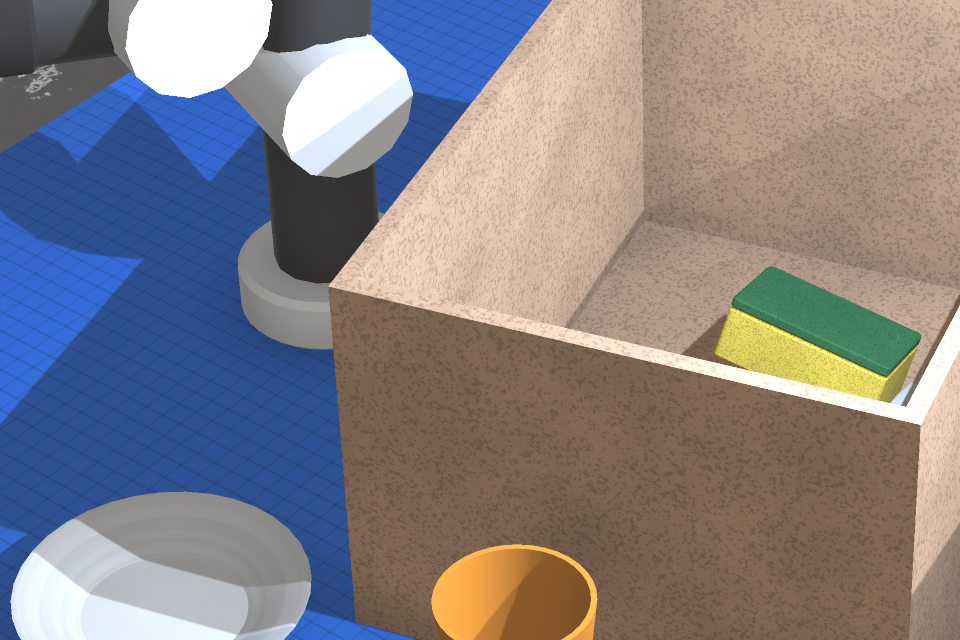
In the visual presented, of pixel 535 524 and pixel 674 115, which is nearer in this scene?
pixel 535 524

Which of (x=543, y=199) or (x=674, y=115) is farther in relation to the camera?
(x=674, y=115)

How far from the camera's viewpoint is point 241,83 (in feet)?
6.06

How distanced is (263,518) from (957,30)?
18.63 inches

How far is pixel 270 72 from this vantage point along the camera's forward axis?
182.0 centimetres

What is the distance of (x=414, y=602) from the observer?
5.560ft

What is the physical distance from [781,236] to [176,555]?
435 mm

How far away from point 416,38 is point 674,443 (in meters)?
0.69

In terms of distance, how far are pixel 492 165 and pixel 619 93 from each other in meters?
0.19

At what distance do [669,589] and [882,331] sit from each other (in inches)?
10.50

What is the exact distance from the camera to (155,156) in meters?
2.08

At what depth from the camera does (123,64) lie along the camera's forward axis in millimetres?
3337

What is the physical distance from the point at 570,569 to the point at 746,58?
0.43 m

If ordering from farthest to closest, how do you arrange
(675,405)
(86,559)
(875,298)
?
1. (875,298)
2. (86,559)
3. (675,405)

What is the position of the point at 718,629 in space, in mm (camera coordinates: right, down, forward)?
(118, 153, 1615)

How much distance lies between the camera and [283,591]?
1.72m

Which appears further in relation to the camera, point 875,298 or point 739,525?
point 875,298

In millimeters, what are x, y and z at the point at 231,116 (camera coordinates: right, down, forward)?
(-161, -132, 2114)

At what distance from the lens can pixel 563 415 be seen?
1.57m

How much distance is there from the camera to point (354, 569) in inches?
66.89

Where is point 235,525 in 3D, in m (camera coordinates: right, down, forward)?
(-0.132, 0.111, 1.765)

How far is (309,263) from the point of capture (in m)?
1.90

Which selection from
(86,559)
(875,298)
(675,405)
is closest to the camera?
(675,405)
